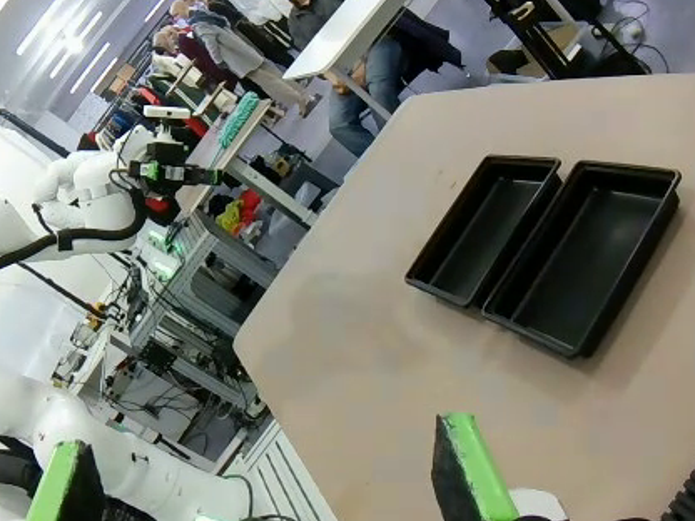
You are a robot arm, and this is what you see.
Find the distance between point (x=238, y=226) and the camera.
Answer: 4272 millimetres
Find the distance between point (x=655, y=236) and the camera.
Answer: 474 millimetres
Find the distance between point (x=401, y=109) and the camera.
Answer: 1150 millimetres
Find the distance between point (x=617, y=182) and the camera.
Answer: 545 millimetres
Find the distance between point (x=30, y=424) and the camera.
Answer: 834 millimetres
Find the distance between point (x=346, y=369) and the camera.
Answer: 763 millimetres
